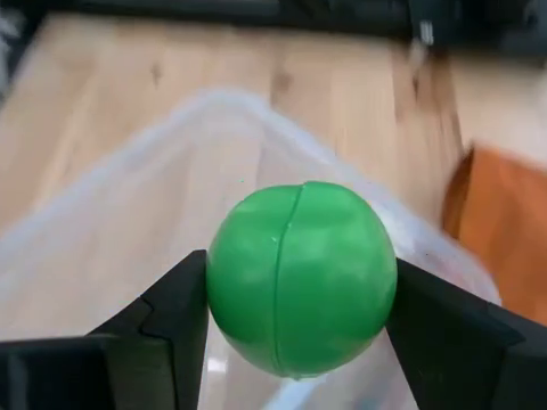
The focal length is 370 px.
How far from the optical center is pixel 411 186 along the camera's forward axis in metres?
0.24

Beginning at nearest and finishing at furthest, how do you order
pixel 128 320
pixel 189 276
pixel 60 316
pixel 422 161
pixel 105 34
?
1. pixel 128 320
2. pixel 189 276
3. pixel 60 316
4. pixel 422 161
5. pixel 105 34

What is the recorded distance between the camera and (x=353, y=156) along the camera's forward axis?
0.828ft

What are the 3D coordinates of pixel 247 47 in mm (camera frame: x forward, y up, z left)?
(300, 128, 21)

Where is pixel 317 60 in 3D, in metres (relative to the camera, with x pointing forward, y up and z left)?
(0.294, 0.114, -0.034)

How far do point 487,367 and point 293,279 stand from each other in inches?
1.47

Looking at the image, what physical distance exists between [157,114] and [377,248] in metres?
0.22

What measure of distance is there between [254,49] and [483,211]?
205 mm

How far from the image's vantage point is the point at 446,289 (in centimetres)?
8.4

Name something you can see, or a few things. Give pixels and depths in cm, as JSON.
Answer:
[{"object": "tupperware", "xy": [114, 216], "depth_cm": 22.6}, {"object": "green ball", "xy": [301, 277], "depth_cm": 7.7}]

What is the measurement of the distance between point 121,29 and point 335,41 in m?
0.18

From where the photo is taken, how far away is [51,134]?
0.830 feet

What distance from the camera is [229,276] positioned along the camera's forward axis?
8.1 cm

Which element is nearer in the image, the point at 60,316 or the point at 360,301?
the point at 360,301

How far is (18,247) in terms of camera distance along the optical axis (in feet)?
0.71

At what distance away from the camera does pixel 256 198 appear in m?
0.09

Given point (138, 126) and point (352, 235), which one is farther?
point (138, 126)

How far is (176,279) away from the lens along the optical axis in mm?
85
